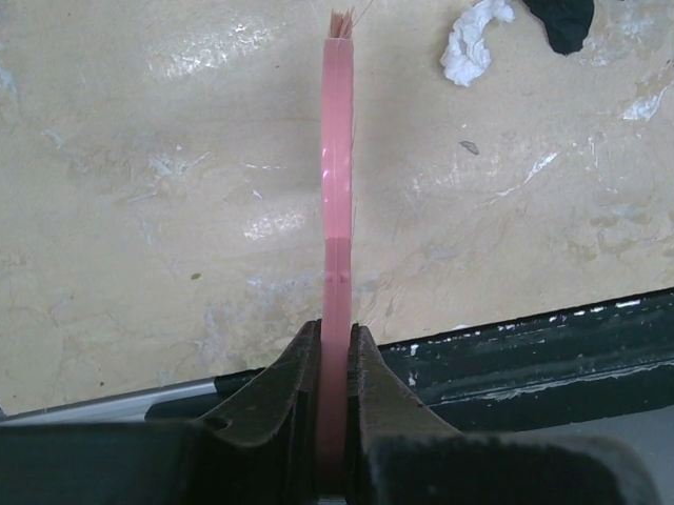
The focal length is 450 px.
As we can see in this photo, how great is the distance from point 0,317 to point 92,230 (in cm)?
11.9

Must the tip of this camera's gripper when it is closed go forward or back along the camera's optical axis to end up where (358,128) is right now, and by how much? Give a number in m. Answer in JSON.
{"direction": "forward", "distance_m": 0.146}

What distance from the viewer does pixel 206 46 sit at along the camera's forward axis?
0.280 meters

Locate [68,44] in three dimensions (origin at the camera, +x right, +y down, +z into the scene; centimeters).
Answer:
(-16.4, -12.7, 28.4)

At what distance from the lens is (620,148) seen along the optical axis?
28.9cm

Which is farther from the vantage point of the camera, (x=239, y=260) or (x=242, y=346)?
(x=242, y=346)

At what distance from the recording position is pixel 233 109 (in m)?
0.295

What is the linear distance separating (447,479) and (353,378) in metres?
0.068

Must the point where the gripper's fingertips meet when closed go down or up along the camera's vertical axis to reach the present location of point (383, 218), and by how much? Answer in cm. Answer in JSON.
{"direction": "up", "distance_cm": 5.0}

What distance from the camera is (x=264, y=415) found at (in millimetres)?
77

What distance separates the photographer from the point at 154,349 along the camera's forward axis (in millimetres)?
378

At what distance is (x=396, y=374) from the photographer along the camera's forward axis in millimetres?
370

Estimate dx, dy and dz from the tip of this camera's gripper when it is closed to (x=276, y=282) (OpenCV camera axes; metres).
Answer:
(-0.046, -0.003, 0.197)

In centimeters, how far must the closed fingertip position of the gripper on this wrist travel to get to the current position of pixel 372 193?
17.8

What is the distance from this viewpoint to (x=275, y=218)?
0.324 m

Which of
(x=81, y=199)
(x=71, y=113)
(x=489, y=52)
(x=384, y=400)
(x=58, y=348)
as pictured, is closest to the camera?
(x=384, y=400)

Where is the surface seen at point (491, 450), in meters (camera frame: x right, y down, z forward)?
(0.011, 0.014, 0.032)

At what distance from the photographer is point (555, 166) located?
0.296 meters

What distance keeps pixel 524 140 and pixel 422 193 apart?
75 mm

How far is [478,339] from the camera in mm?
352

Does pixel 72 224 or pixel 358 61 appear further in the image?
pixel 72 224

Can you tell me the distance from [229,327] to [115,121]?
169 mm

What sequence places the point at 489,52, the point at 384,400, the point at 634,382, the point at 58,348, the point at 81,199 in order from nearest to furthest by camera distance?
the point at 384,400, the point at 489,52, the point at 81,199, the point at 634,382, the point at 58,348

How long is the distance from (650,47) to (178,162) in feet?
1.009

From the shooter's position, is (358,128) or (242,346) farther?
(242,346)

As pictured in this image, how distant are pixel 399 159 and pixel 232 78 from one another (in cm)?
11.8

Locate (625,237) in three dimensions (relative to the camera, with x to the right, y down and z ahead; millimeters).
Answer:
(208, -11, 314)
